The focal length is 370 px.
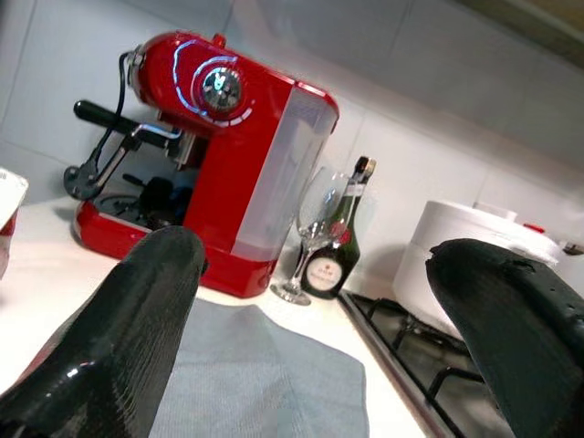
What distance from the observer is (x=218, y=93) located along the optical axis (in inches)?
16.16

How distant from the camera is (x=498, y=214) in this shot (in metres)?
0.530

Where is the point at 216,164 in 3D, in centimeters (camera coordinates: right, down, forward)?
(-9.0, -6.0, 43.4)

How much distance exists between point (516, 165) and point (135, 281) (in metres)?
0.874

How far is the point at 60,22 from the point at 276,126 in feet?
1.377

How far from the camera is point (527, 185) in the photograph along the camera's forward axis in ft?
2.573

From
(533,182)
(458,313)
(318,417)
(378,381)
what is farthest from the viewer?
(533,182)

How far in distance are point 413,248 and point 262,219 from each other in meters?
0.248

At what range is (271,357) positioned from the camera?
0.294 m

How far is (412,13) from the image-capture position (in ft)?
2.177

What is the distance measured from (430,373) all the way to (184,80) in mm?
424

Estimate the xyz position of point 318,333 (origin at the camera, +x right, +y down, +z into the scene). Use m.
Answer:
(0.031, 0.143, 0.448)

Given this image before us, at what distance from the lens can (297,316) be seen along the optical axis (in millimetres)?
482

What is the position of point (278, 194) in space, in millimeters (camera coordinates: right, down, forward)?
(-18, -25, 454)

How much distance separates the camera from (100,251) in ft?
1.382

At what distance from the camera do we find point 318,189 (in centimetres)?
58.0

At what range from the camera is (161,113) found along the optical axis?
0.454 m

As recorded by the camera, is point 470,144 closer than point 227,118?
No

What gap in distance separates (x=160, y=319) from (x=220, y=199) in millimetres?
378

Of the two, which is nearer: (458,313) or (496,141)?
(458,313)

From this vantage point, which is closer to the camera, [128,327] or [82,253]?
[128,327]

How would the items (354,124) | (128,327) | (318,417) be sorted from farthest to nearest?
(354,124) → (318,417) → (128,327)

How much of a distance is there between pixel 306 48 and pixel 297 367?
1.739 ft
